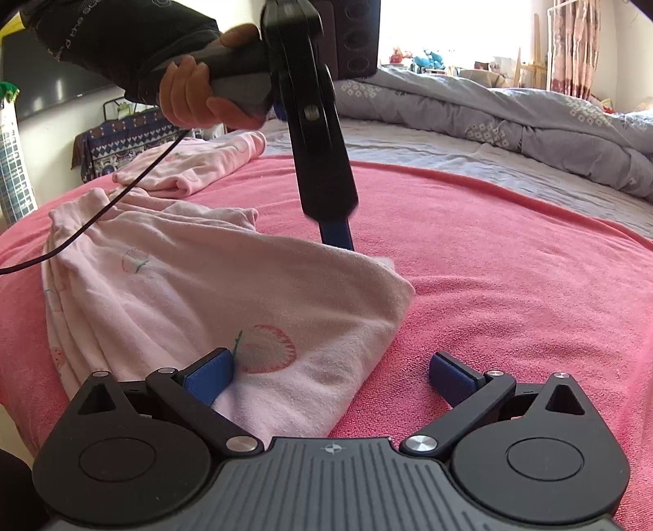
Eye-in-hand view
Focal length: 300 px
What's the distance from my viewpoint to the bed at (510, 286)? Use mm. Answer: 214 millimeters.
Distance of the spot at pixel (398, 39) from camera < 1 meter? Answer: No.
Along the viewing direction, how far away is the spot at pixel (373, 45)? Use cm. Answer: 16.6 centimeters.
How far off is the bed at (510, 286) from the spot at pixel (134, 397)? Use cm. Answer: 24.6 centimeters.
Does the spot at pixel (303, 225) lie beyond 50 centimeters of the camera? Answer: No.
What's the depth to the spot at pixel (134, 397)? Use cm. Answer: 7.2 centimeters.
